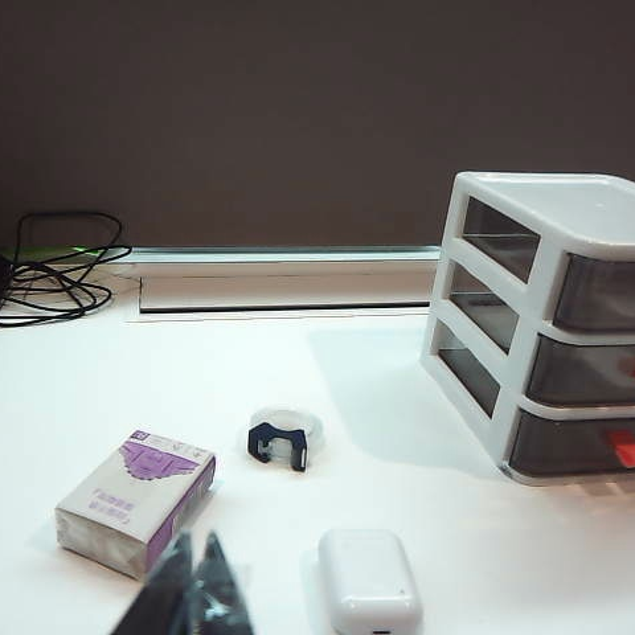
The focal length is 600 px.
How far should the end effector advance along its axis to be level with the case? Roughly is fine.
Approximately 0.12 m.
What horizontal-and-vertical displacement aligns the gripper with the case? Roughly is fine.
I'd say 0.06 m to the right and 0.16 m down.
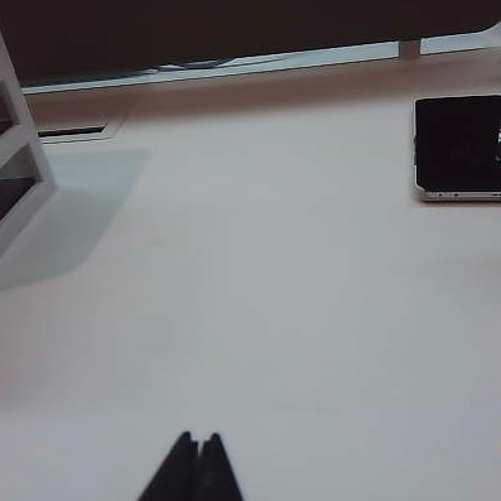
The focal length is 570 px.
How far should the end effector advance along its axis to be level with the phone? Roughly is fine.
Approximately 0.31 m.
